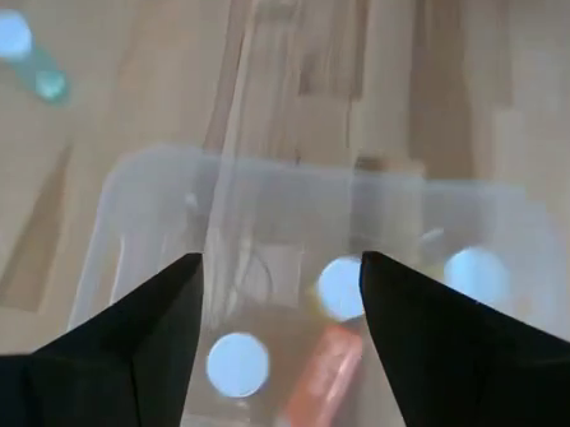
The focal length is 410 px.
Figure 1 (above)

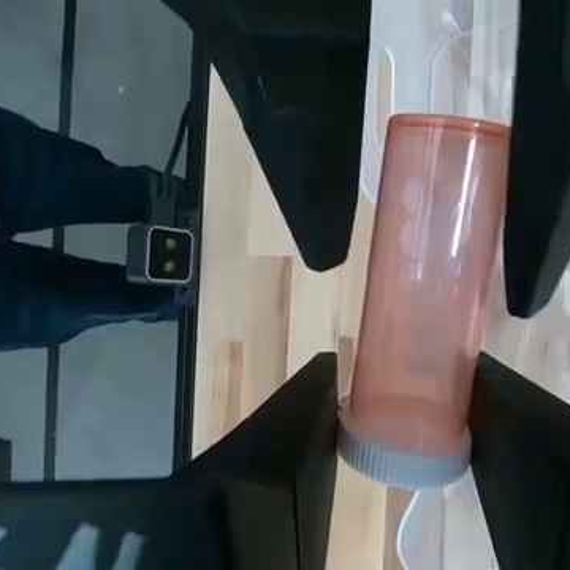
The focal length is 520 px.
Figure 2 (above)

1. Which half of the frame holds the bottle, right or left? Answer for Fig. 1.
Left.
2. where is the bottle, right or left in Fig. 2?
Right.
